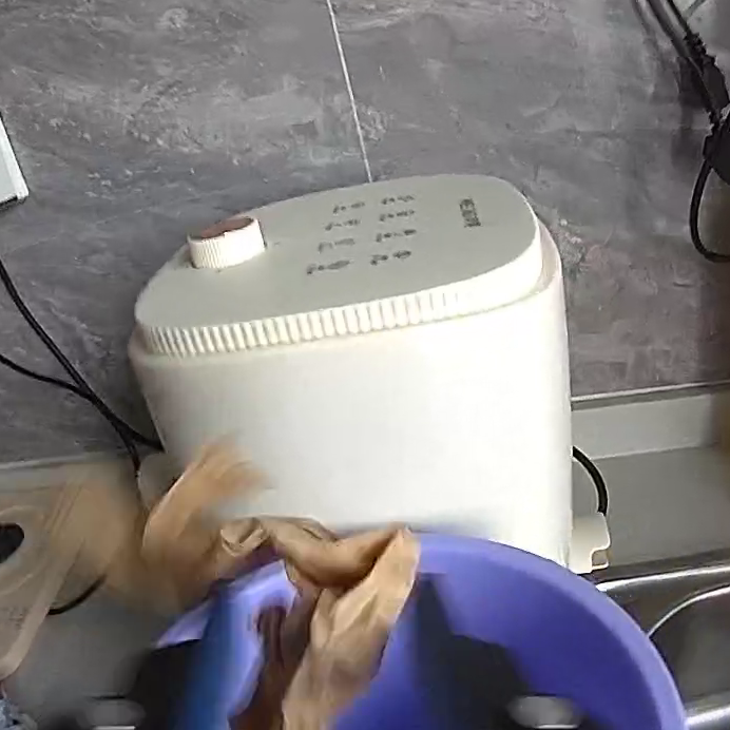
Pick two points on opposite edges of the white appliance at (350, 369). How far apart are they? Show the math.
Actual size ≈ 18.4 cm
Edges: (134, 369), (568, 369)
Size in pixels = 568 - 134 = 434 px
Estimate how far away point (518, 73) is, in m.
0.364
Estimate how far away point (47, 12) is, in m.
0.368
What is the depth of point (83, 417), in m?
0.572
